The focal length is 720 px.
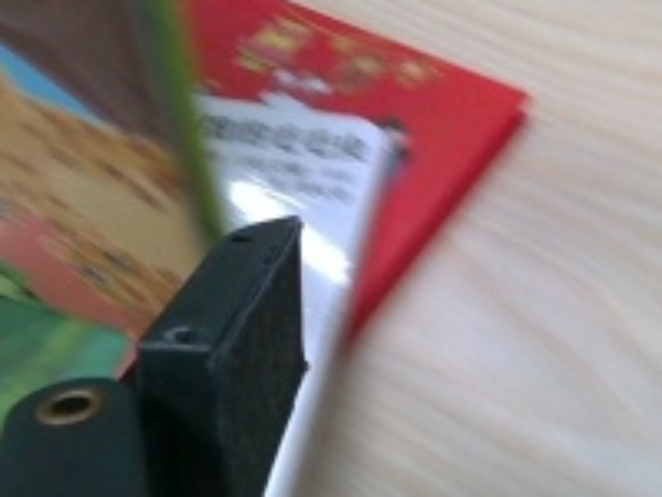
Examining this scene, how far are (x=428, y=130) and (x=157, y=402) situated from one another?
0.138 m

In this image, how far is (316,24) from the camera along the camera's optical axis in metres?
0.223

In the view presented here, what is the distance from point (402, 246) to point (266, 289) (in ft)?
0.310

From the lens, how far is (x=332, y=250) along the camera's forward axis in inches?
6.19

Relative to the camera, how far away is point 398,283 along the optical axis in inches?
6.90

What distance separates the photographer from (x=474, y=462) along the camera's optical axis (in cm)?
14.7

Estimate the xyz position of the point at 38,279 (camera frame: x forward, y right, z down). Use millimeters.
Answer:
(148, -56, 6)

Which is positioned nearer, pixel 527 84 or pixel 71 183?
pixel 71 183

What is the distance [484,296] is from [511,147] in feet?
0.167

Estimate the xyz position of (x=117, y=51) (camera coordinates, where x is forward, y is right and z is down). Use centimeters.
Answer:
(10.6, -3.0, -2.8)

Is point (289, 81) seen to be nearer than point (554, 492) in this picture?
No

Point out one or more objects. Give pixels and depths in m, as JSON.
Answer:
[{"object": "white book", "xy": [283, 180], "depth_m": 0.168}]

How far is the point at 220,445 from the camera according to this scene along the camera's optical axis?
0.222 ft

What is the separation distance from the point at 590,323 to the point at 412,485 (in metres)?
0.056

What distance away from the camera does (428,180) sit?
180 millimetres

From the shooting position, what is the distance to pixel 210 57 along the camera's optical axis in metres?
0.218

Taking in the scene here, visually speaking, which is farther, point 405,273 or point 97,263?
point 405,273

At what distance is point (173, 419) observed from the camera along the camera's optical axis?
0.222ft
